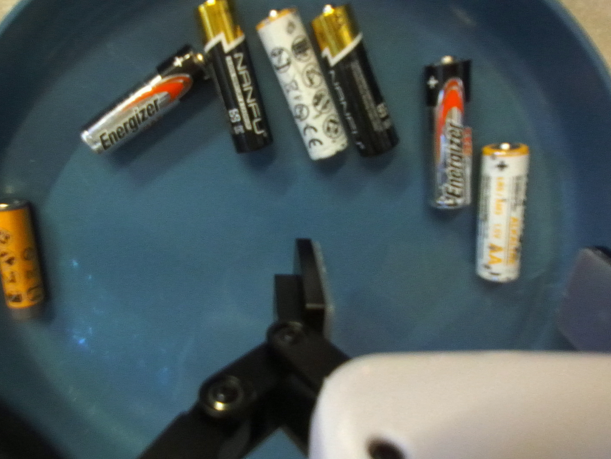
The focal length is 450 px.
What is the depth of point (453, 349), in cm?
19.2
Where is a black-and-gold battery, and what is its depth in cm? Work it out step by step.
Position in the image: (357, 85)
Opposite edges: (332, 86), (372, 72)
Size in the image = √((372 - 332)² + (86 - 72)²) = 42 px
Real size ≈ 1.3 cm
Depth = focal length × real size / size in the image = 450 × 1.3 / 42 = 13.9 cm
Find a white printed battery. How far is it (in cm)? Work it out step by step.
Position in the image: (302, 85)
Opposite edges: (282, 91), (322, 74)
Size in the image = √((322 - 282)² + (91 - 74)²) = 43 px
Real size ≈ 1.4 cm
Depth = focal length × real size / size in the image = 450 × 1.4 / 43 = 14.7 cm
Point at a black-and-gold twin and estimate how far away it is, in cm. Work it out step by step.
Position in the image: (233, 82)
Opposite edges: (214, 79), (253, 69)
Size in the image = √((253 - 214)² + (79 - 69)²) = 40 px
Real size ≈ 1.3 cm
Depth = focal length × real size / size in the image = 450 × 1.3 / 40 = 14.6 cm
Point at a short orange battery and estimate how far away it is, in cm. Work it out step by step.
Position in the image: (18, 255)
Opposite edges: (6, 203), (26, 307)
Size in the image = √((26 - 6)² + (307 - 203)²) = 106 px
Real size ≈ 4.4 cm
Depth = focal length × real size / size in the image = 450 × 4.4 / 106 = 18.7 cm
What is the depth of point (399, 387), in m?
0.072
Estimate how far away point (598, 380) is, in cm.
7.2
